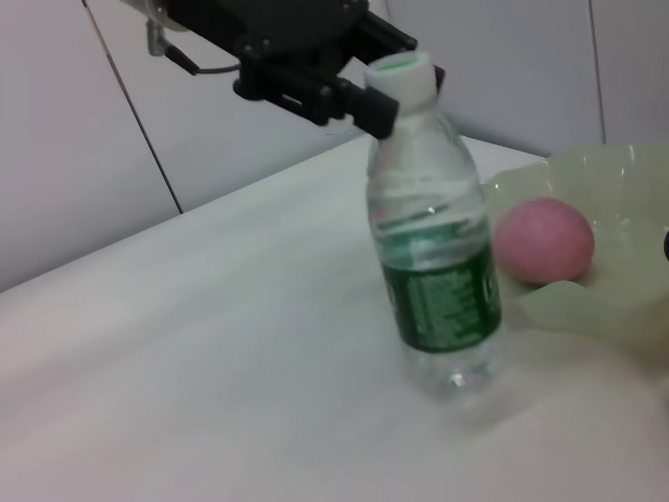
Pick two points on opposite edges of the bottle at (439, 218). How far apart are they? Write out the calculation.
Real size ≈ 5.9 cm
Opposite edges: (371, 231), (485, 210)
Size in the image = √((485 - 371)² + (231 - 210)²) = 116 px
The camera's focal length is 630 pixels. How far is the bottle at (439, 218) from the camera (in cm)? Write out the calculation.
Distance = focal length × real size / size in the image = 630 × 5.9 / 116 = 32.0 cm
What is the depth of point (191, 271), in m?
0.666
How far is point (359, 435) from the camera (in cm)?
38.7
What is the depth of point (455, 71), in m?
0.756
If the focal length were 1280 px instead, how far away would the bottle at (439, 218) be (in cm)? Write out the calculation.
Distance = focal length × real size / size in the image = 1280 × 5.9 / 116 = 65.1 cm
